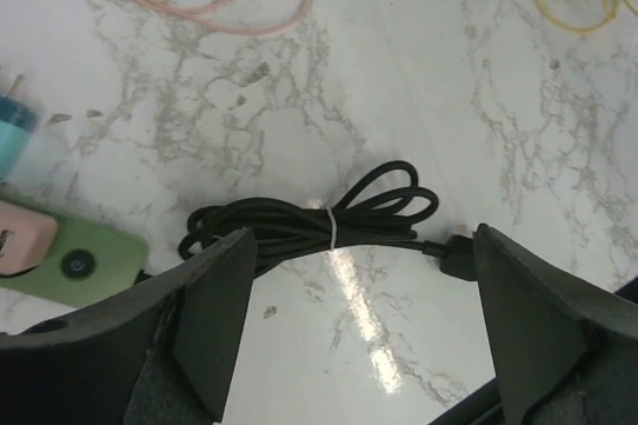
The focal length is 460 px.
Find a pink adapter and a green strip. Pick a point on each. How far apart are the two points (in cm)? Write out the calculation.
Pink adapter: at (11, 243), depth ≈ 20.7 cm
Green strip: at (73, 267), depth ≈ 25.6 cm
Offset in the image plane ≈ 2.1 cm
Depth offset = 25.6 − 20.7 = 4.9 cm
Total distance = √(offset in the image plane² + depth offset²) = √(2.1² + 4.9²) = 5.3 cm
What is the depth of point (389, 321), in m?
0.356
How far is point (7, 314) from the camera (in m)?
0.267
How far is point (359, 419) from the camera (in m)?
0.342
